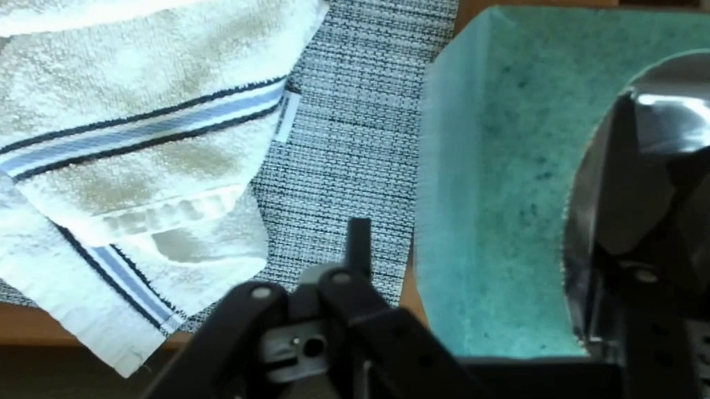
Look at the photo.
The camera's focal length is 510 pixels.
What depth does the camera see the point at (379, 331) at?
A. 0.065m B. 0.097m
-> B
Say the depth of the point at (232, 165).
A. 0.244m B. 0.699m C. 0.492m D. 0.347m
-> A
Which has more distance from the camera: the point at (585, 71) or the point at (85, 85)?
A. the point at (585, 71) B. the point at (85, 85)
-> B
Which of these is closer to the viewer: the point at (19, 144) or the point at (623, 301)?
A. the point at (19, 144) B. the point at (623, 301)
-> B
